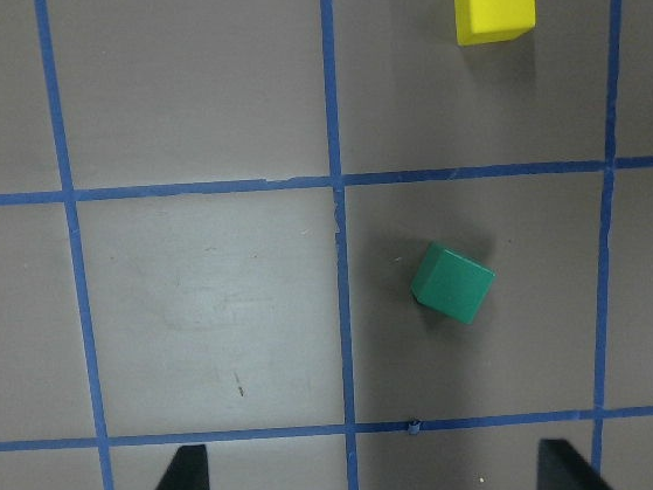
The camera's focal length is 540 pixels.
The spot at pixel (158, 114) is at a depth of 47.2 centimeters.
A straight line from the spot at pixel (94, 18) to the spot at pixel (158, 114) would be 9.2 centimeters long.
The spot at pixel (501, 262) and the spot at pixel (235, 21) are 31.4 centimeters apart.
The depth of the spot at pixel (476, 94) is 47.1 centimeters.
